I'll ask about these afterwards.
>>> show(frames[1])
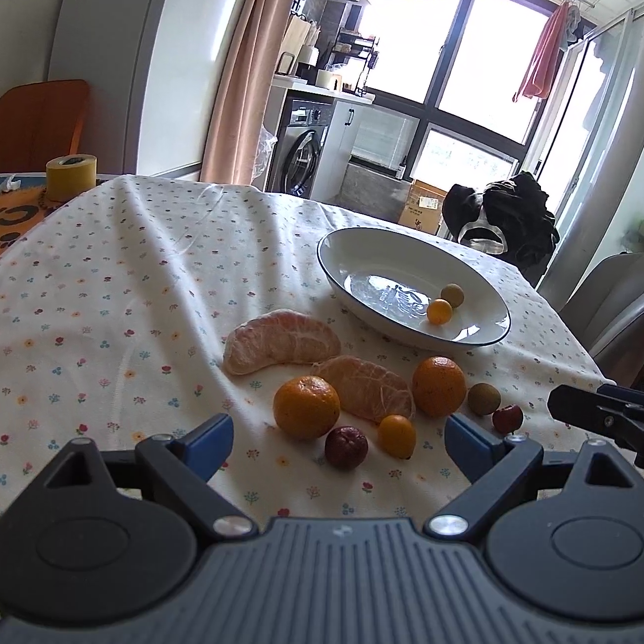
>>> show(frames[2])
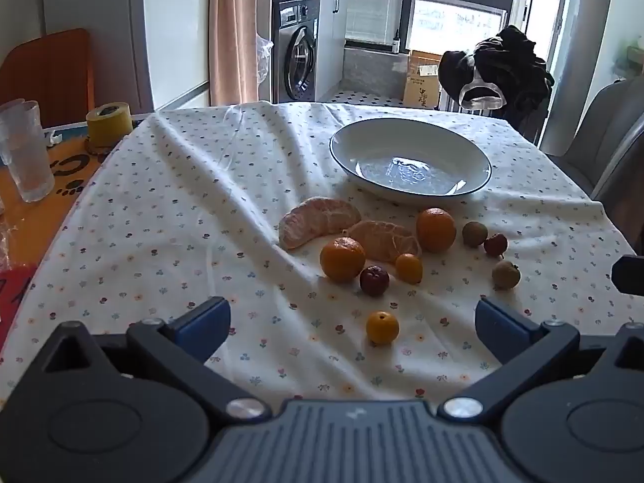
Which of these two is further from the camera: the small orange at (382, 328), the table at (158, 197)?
The table
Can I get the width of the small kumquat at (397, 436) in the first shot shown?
2.5 cm
